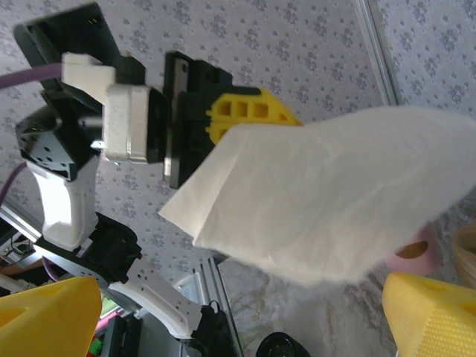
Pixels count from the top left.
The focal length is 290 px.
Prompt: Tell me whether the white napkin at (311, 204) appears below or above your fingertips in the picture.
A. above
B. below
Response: A.

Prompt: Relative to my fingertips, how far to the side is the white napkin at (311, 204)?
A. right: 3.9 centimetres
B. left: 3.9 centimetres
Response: A.

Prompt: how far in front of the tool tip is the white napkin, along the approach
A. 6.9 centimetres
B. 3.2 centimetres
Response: A.

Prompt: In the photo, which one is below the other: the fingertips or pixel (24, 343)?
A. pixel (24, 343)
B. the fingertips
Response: A.

